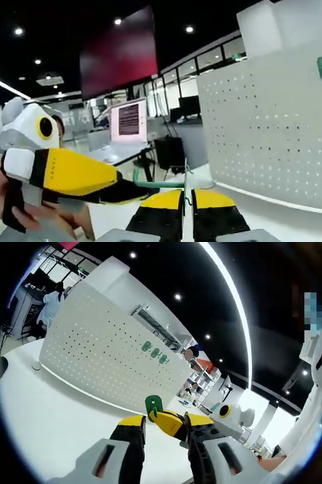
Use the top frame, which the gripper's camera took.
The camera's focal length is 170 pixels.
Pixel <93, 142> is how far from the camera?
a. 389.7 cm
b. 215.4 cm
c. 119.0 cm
a
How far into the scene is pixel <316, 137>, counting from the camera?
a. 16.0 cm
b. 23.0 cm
b
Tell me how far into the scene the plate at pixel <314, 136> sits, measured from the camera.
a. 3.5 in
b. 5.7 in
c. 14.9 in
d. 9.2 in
d
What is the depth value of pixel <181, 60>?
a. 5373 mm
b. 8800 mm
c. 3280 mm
a
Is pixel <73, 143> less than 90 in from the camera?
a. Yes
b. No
b
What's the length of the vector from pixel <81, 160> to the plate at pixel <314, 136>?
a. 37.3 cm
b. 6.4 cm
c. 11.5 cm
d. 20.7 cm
a
